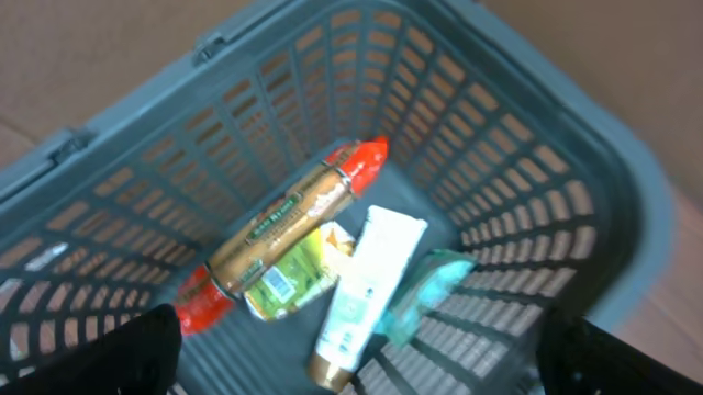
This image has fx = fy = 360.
If the teal packet at (431,283) and the green pouch at (288,274) got mixed up and traded places, where would the green pouch at (288,274) sit relative to the teal packet at (431,283) afterward, right or left? Right
Which way does the green pouch at (288,274) slide in the picture if it's pulled away from the teal packet at (431,283), right or left? Left
